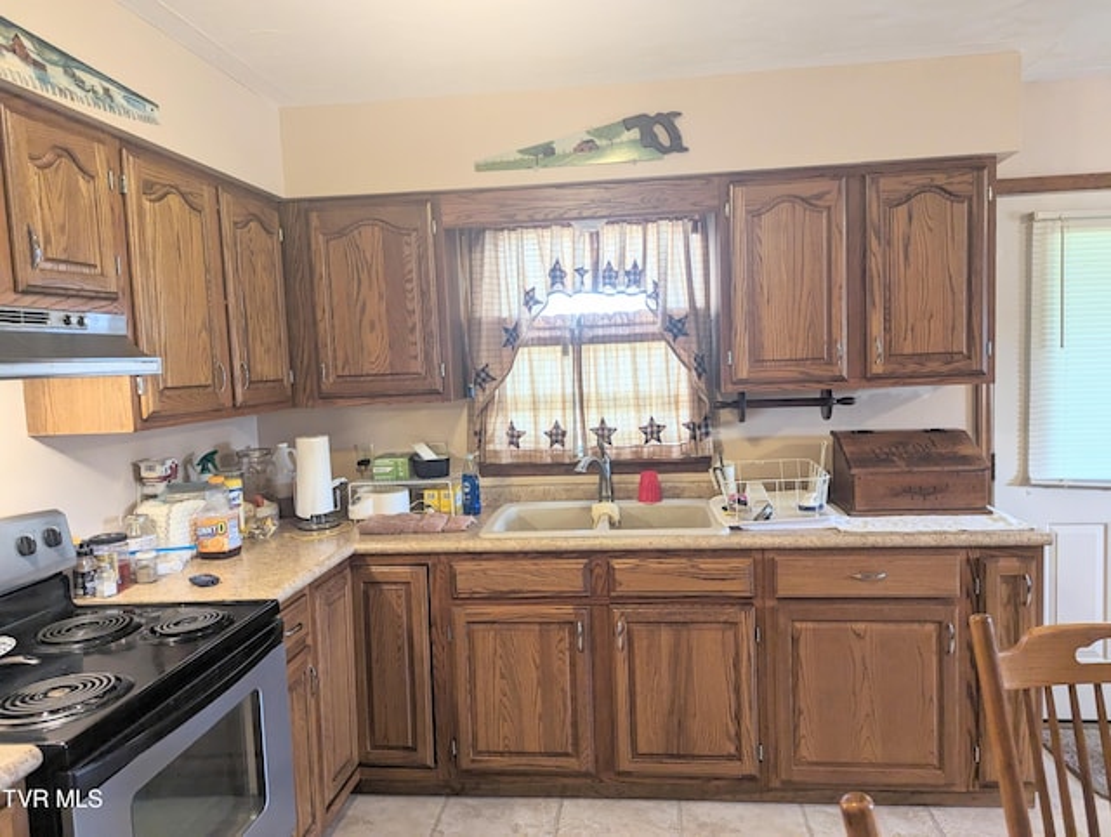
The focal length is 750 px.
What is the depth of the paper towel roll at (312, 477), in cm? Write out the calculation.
Edges: (311, 436), (315, 517)
Physical size ≈ 28.5 cm
Size in pixels = √((315 - 311)² + (517 - 436)²) = 81 px
Depth = focal length · physical size / size in pixels = 750 · 28.5 / 81 = 263.9 cm
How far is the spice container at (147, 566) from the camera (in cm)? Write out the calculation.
Edges: (146, 550), (146, 583)
Physical size ≈ 9.3 cm
Size in pixels = 583 - 550 = 33 px
Depth = focal length · physical size / size in pixels = 750 · 9.3 / 33 = 211.4 cm
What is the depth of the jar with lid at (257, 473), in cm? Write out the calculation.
Edges: (251, 446), (251, 500)
Physical size ≈ 20.8 cm
Size in pixels = 500 - 446 = 54 px
Depth = focal length · physical size / size in pixels = 750 · 20.8 / 54 = 288.9 cm
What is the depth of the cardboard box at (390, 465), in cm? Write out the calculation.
Edges: (370, 466), (410, 466)
Physical size ≈ 15.2 cm
Size in pixels = 410 - 370 = 40 px
Depth = focal length · physical size / size in pixels = 750 · 15.2 / 40 = 285.0 cm
